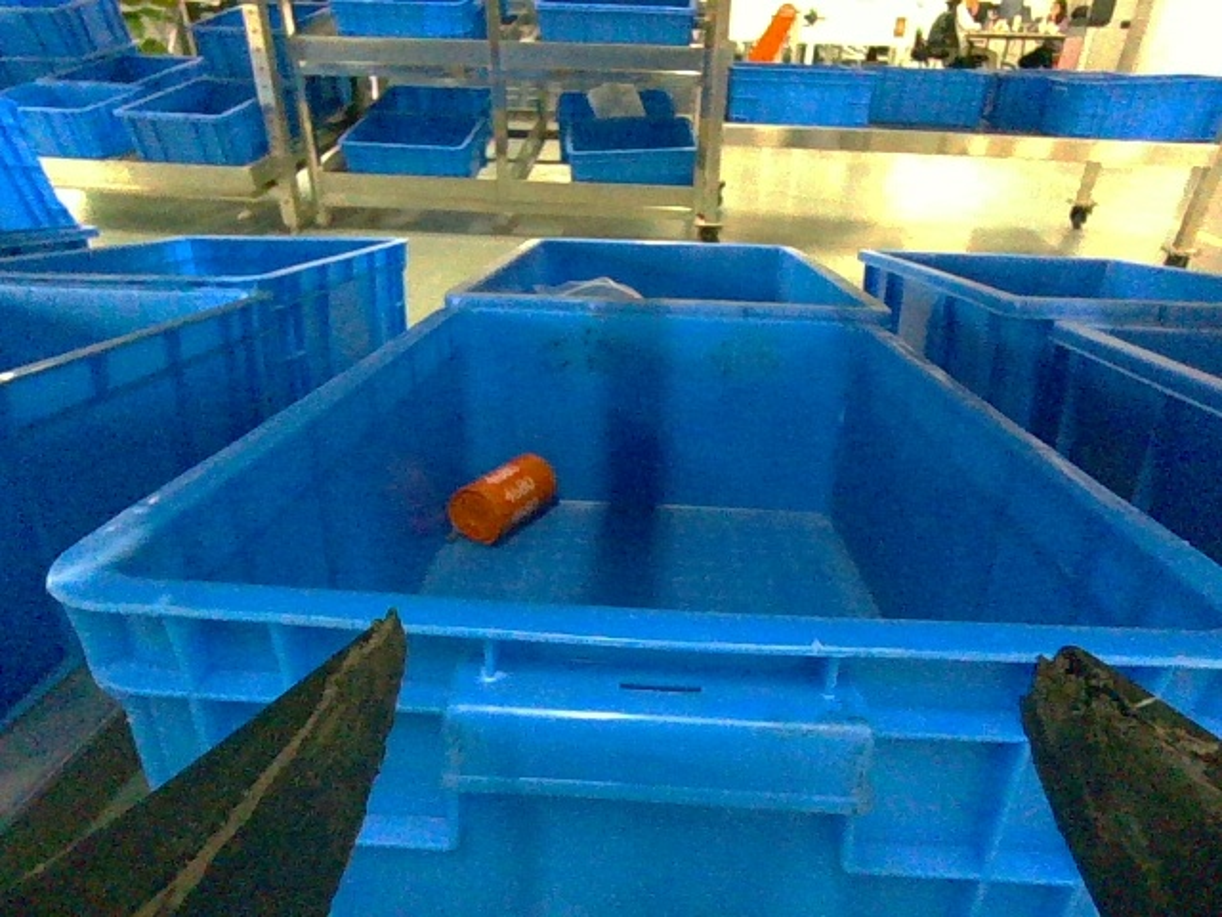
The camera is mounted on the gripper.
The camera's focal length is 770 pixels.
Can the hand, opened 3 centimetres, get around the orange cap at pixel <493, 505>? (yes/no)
no

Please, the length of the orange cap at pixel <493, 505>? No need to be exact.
9 centimetres

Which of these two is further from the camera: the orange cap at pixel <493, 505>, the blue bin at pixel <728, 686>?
the orange cap

